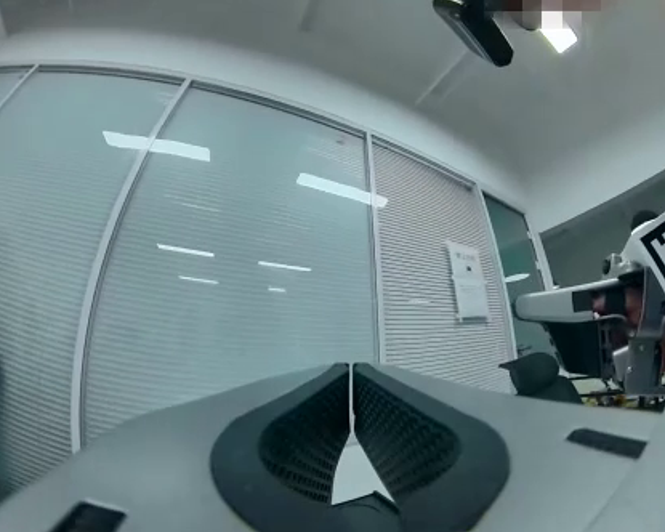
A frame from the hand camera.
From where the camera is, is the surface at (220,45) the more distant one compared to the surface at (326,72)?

No.

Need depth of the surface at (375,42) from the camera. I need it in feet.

5.4 feet.

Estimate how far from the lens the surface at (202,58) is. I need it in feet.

3.4 feet.

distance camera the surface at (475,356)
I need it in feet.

4.0 feet.

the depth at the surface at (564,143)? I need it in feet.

5.9 feet.

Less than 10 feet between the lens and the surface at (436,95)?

Yes.

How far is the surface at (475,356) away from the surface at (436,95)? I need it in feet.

7.7 feet.

